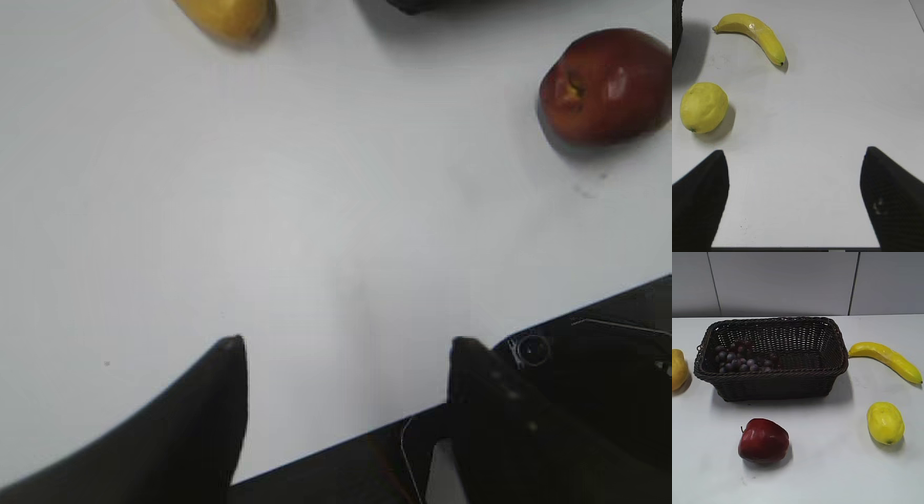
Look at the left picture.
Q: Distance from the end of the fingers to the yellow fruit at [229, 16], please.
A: roughly 30.1cm
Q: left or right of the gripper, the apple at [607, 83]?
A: right
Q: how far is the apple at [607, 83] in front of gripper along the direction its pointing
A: roughly 20.8cm
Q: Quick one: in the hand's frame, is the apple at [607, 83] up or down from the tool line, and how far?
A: 5.0cm up
